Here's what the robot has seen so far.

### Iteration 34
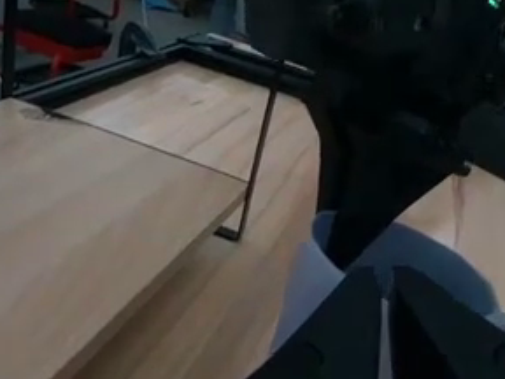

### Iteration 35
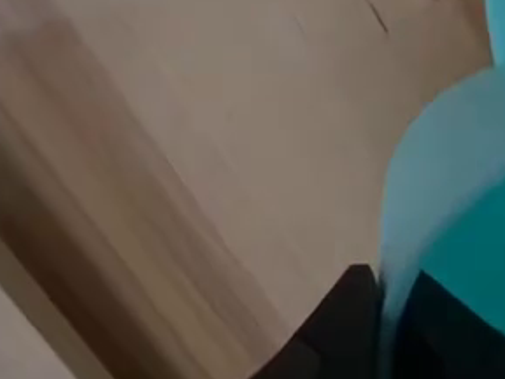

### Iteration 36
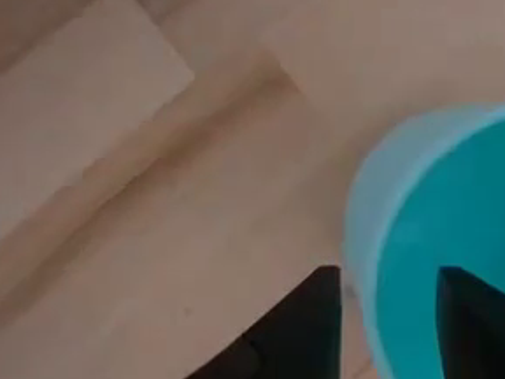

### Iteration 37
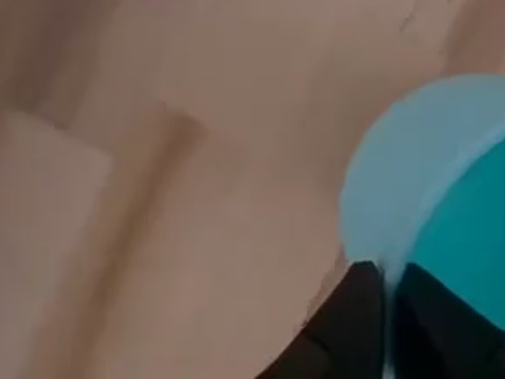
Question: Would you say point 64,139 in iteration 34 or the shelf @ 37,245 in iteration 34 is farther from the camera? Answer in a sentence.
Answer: Point 64,139 in iteration 34 is the farther one.

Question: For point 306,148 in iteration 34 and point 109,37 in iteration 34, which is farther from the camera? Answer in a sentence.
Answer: Point 109,37 in iteration 34 is further away.

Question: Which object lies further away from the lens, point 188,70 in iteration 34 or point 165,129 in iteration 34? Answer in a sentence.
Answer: Point 188,70 in iteration 34 lies farther out.

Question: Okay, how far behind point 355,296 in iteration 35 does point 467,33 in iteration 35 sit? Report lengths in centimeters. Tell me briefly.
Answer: Looks like 6.6 cm.

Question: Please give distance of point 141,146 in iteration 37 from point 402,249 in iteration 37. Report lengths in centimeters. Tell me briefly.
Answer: roughly 14.6 cm

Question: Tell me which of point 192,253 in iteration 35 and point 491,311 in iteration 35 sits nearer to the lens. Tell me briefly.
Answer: Point 491,311 in iteration 35.

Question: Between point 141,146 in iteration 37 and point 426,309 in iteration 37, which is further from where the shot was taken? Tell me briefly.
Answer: Point 141,146 in iteration 37.

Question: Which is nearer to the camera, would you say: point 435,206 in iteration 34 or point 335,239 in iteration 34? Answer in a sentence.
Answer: Point 335,239 in iteration 34 is nearer.

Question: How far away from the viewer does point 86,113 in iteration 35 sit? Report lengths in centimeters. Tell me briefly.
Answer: Depth: 21.5 cm.

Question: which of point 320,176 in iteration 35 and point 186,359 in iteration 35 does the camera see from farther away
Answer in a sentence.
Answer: Point 186,359 in iteration 35 is deeper.

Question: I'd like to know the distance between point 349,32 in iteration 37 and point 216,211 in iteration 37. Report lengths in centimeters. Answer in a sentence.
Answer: It comes to 8.5 cm.

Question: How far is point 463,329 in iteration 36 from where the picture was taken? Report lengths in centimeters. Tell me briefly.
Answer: Close to 8.1 cm.

